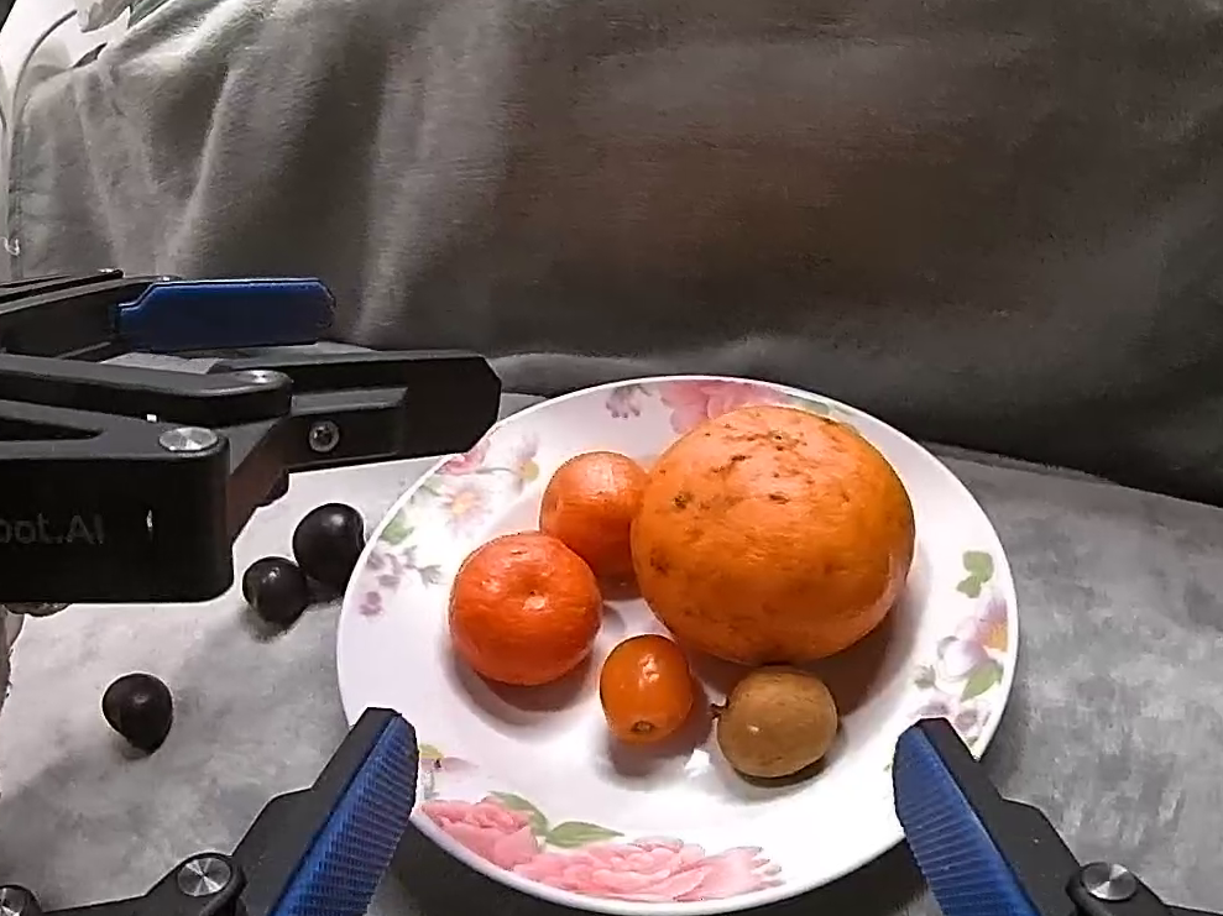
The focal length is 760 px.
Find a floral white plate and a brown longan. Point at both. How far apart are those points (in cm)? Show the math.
Floral white plate: pixel (955, 512), depth: about 20.5 cm
Brown longan: pixel (778, 720), depth: about 16.4 cm
Difference across the image: about 7.5 cm
Depth difference = 20.5 - 16.4 = 4.1 cm
Distance = sqrt(difference across the image^2 + depth difference^2) = sqrt(7.5^2 + 4.1^2) = 8.5 cm
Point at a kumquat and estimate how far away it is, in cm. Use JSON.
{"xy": [647, 690], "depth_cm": 18.0}
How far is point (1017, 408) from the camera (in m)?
0.250
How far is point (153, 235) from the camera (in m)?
0.332
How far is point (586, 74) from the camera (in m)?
0.218
